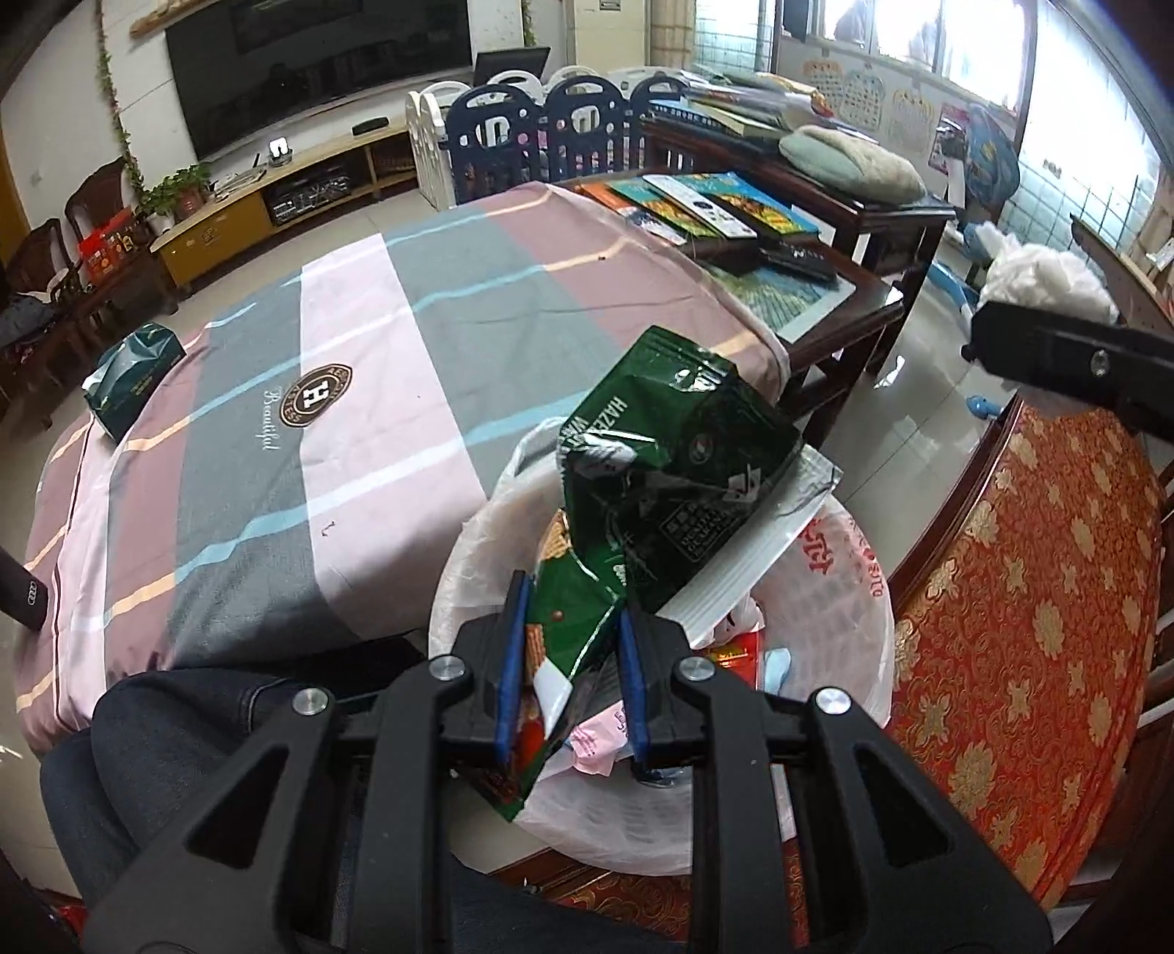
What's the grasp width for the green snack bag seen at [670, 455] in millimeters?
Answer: approx. 59 mm
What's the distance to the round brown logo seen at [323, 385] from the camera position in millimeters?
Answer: approx. 370 mm
